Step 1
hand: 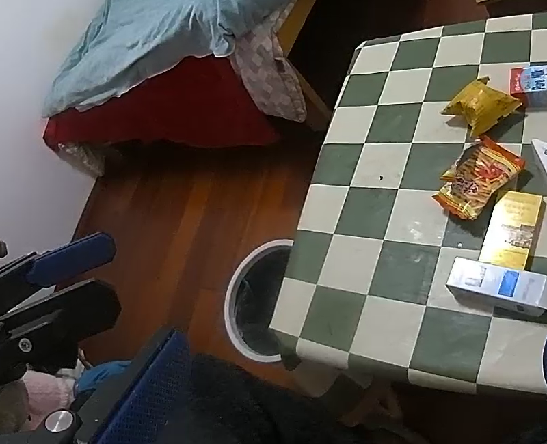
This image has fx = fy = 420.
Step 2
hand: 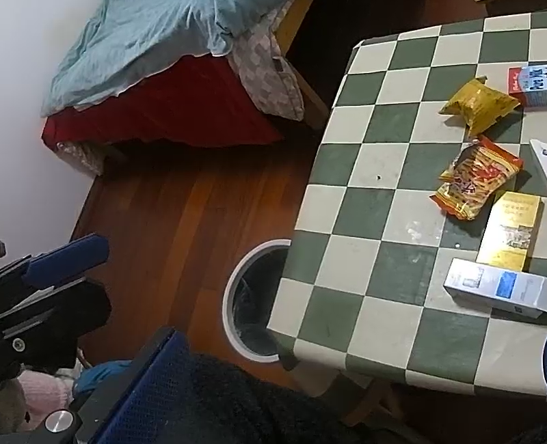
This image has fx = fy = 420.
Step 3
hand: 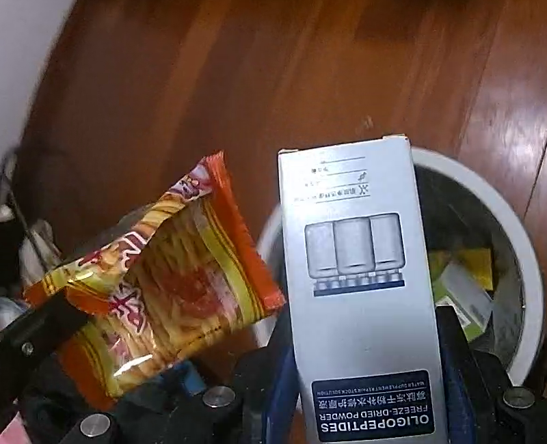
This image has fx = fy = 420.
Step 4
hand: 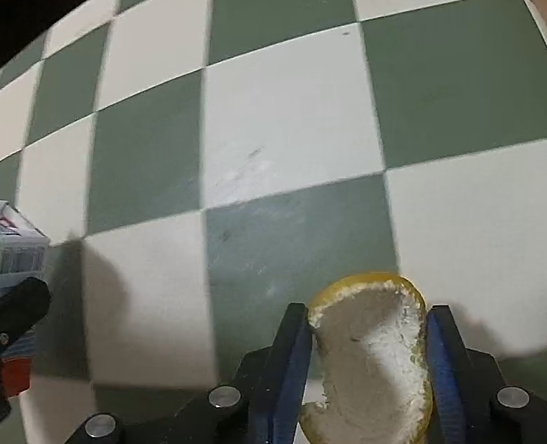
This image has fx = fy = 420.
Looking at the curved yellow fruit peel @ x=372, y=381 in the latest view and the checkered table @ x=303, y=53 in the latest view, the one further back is the checkered table.
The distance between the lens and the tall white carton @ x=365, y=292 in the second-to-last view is 0.3 ft.
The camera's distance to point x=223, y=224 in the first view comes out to 4.7 ft.
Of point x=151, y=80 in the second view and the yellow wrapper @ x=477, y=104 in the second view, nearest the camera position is the yellow wrapper @ x=477, y=104 in the second view.
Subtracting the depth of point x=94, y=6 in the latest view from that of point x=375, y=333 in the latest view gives -0.5 ft.
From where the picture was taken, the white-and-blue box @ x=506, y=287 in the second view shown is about 1.2 ft away.
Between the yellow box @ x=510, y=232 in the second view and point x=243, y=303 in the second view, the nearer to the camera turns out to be the yellow box @ x=510, y=232 in the second view.
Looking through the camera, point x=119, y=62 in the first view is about 4.1 ft away.
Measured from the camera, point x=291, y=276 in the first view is 1.9 ft away.
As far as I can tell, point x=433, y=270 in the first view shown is 1.5 ft from the camera.
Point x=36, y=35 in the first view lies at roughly 6.0 ft from the camera.
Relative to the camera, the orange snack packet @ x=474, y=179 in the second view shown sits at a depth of 1.5 ft.
